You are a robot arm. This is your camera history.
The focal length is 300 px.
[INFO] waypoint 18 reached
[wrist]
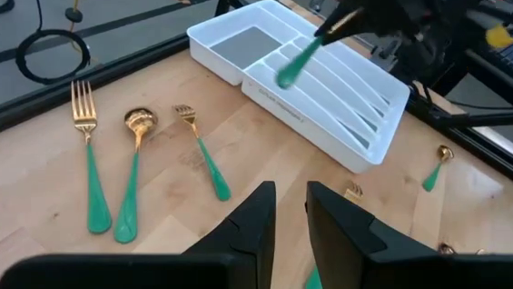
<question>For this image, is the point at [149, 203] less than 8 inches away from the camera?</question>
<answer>no</answer>
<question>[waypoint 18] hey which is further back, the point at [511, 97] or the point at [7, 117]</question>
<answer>the point at [511, 97]</answer>
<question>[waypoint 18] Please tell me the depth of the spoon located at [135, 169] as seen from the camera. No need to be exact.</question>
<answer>14 inches</answer>
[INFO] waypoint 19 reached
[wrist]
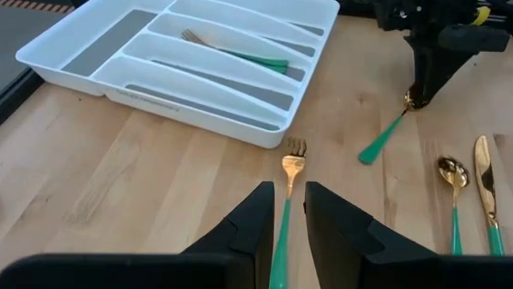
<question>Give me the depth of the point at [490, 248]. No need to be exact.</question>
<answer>11 inches</answer>
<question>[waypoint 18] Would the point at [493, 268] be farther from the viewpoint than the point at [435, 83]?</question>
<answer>no</answer>
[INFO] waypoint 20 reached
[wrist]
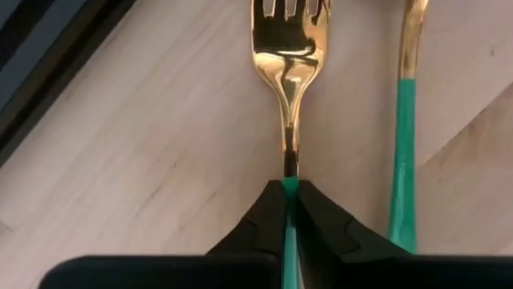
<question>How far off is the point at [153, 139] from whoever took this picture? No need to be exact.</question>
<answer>4 inches</answer>
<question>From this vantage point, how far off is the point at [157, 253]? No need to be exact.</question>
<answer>4 inches</answer>
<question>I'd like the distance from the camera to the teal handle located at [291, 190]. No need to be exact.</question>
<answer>4 inches</answer>
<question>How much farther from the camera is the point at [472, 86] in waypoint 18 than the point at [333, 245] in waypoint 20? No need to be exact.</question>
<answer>36 inches</answer>
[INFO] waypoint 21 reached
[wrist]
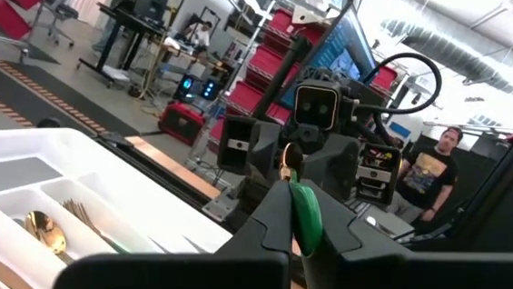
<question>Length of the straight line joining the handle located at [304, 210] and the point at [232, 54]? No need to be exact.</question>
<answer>185 inches</answer>
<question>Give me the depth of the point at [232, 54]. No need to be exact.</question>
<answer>179 inches</answer>
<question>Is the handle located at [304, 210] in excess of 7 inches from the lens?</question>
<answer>no</answer>
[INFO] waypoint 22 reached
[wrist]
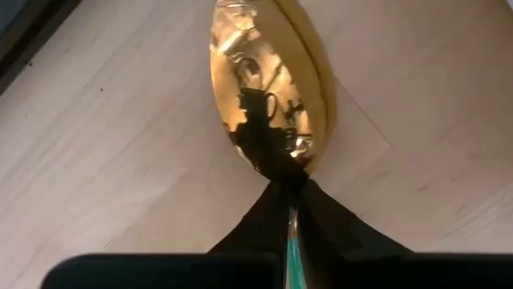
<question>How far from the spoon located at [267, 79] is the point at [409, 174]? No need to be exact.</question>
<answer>3 inches</answer>
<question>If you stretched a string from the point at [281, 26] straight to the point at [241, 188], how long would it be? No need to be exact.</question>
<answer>2 inches</answer>
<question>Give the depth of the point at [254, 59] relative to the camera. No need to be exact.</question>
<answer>3 inches</answer>
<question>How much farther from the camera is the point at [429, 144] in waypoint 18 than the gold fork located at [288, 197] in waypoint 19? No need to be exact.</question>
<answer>11 inches</answer>
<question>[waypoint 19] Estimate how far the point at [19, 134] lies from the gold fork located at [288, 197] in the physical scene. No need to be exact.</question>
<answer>14 inches</answer>
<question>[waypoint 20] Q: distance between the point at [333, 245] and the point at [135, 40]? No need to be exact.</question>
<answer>3 inches</answer>
